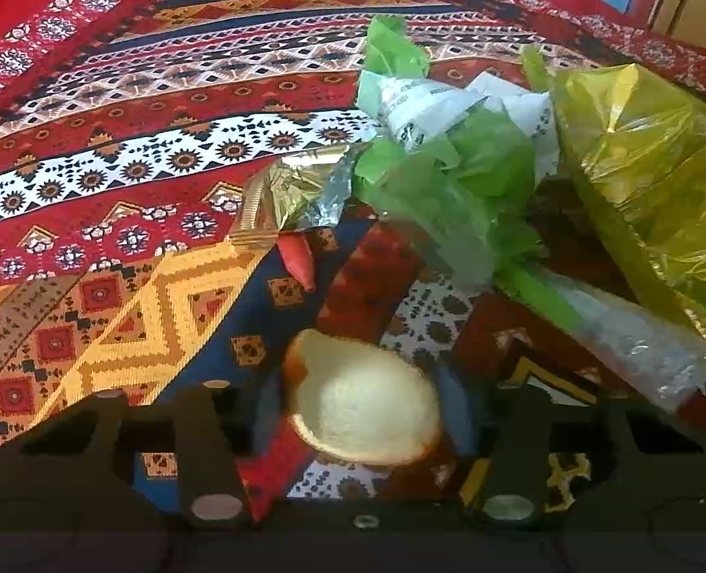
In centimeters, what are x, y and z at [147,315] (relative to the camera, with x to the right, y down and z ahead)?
(-8.0, 1.3, 18.4)

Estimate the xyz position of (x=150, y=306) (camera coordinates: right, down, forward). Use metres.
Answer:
(-0.080, 0.009, 0.186)

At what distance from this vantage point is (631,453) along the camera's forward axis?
6.9 centimetres

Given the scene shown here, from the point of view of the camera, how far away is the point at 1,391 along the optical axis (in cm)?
16.4

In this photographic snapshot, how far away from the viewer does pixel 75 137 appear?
9.08 inches

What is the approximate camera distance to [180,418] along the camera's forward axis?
3.43 inches

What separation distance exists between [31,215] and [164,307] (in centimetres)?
9.6

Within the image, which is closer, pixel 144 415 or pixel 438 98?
pixel 144 415

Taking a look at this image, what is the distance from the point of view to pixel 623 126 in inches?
6.78

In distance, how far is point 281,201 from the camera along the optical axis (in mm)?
176

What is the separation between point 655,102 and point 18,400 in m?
0.290

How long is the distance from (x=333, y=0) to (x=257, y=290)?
0.754ft

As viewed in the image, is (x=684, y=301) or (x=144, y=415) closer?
(x=144, y=415)

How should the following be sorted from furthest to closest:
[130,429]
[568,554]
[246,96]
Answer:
[246,96], [130,429], [568,554]

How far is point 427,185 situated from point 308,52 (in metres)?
0.168

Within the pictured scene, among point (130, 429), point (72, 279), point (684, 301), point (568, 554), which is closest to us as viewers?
point (568, 554)

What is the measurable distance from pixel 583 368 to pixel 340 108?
0.555 ft

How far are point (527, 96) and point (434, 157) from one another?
4.6cm

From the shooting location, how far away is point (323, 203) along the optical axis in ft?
0.590

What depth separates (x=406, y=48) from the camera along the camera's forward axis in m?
0.175

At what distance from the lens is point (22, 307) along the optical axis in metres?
0.182

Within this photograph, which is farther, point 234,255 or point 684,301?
point 234,255

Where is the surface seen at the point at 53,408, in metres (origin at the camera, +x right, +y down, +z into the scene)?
(-0.115, 0.049, 0.163)
